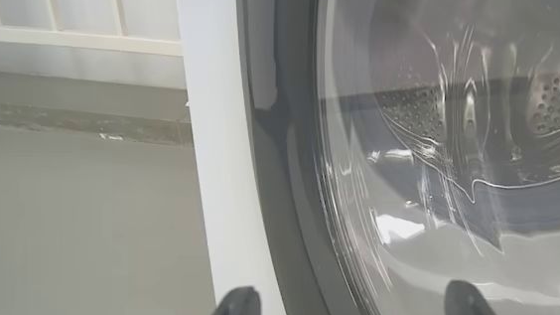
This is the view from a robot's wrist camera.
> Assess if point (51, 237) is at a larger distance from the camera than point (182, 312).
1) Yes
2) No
1) Yes
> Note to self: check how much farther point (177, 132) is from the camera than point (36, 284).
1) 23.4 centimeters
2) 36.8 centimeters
2) 36.8 centimeters
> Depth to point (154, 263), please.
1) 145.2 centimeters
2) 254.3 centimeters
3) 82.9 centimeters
3) 82.9 centimeters
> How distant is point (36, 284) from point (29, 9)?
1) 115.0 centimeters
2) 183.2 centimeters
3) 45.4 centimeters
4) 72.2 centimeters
4) 72.2 centimeters
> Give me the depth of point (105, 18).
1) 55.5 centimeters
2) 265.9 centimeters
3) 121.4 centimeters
3) 121.4 centimeters
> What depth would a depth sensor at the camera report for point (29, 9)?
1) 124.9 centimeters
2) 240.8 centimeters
1) 124.9 centimeters
